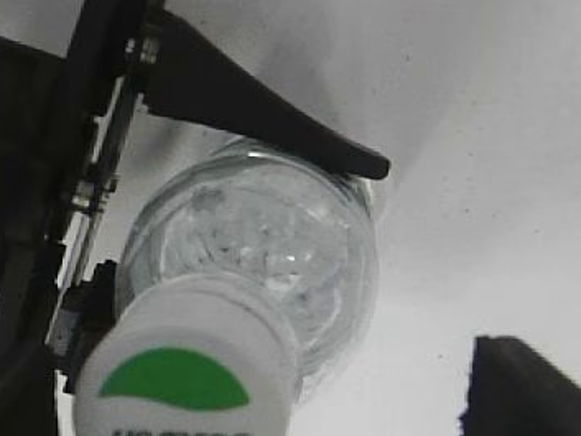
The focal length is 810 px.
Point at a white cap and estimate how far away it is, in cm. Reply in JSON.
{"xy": [186, 392], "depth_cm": 11.2}
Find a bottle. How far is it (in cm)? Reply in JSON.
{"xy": [277, 278], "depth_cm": 17.0}
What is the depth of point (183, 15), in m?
0.280
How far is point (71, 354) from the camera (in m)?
0.218
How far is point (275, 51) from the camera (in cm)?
27.9
